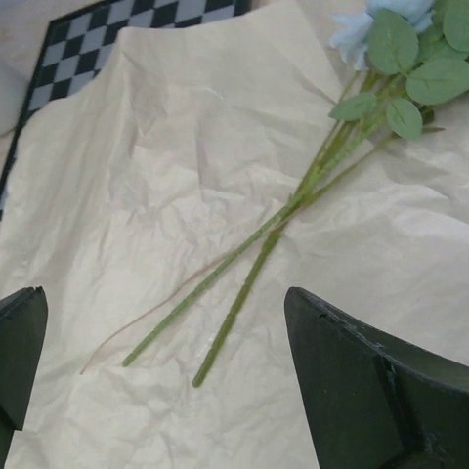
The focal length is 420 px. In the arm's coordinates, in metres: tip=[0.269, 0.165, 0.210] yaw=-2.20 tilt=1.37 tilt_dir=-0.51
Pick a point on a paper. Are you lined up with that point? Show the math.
Paper: at (439, 246)
Spot straight below the gripper: (302, 374)
Gap right in the image ~ 0.103 m
Gap up in the image ~ 0.074 m
Image right, in the arm's axes = (cos(yaw), sin(yaw)) = (cos(-2.20), sin(-2.20)) = (-0.589, -0.808)
Image up, in the arm's axes = (-sin(yaw), cos(yaw)) = (0.808, -0.589)
Move = gap right * image right + gap up * image up = 0.103 * (-0.589, -0.808) + 0.074 * (0.808, -0.589) = (-0.001, -0.127) m
New position = tip + move = (0.269, 0.165) + (-0.001, -0.127) = (0.268, 0.038) m
Length of the move = sqrt((-0.001)**2 + (-0.127)**2) = 0.127 m
Lined up (within 0.02 m)? 0.127 >= 0.02, so no
